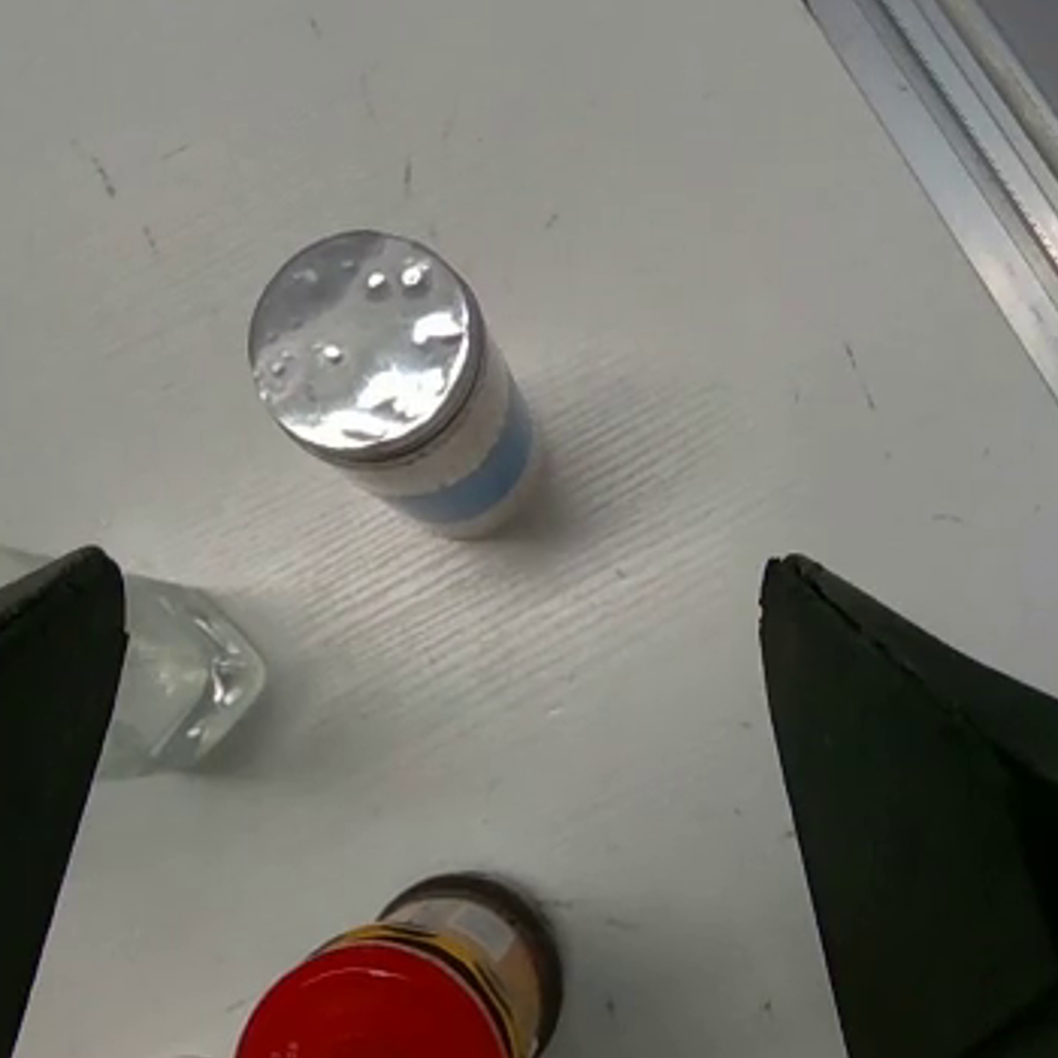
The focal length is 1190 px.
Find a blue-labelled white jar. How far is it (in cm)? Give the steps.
Position in the image: (379, 367)
Edges: (327, 459), (479, 308)
Size in the image = sqrt((479 - 327)^2 + (459 - 308)^2) = 214 px
True size ≈ 5.2 cm
Depth = focal length * true size / size in the image = 1190 * 5.2 / 214 = 28.9 cm
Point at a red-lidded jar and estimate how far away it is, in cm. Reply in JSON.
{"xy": [400, 1047], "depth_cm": 26.6}
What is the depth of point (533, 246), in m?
0.445
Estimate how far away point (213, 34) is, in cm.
48.7
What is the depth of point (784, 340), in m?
0.423
